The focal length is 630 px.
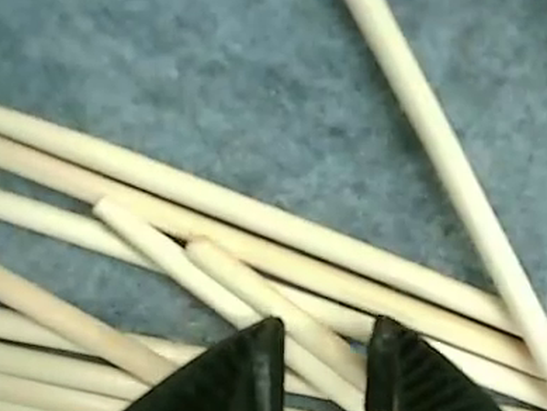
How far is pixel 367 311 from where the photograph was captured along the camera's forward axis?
4.92 inches

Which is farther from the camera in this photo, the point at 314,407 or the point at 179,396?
the point at 314,407

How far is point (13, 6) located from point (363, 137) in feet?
0.215

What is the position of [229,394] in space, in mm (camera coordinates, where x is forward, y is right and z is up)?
(101, -7, -30)

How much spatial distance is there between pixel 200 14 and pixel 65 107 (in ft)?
0.100

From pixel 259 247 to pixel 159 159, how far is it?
2.5 centimetres

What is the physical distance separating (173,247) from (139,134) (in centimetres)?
2.2

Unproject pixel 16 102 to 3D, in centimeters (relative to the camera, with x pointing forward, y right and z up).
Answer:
(12.0, -4.7, 1.9)

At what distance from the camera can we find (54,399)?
0.442ft

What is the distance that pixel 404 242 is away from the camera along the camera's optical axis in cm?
12.3

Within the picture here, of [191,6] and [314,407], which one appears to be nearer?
[191,6]

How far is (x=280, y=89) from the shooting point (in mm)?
116

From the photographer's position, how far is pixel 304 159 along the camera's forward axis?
119 mm

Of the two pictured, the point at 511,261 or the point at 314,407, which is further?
the point at 314,407

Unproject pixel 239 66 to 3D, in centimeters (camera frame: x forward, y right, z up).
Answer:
(11.5, -0.6, 2.5)

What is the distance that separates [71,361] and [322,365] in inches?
2.01

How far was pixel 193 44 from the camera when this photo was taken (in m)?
0.114

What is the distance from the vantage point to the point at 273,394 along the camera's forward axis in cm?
11.2

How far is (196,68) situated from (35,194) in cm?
3.9

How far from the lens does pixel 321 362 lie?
0.129 meters

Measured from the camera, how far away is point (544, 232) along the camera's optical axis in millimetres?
120
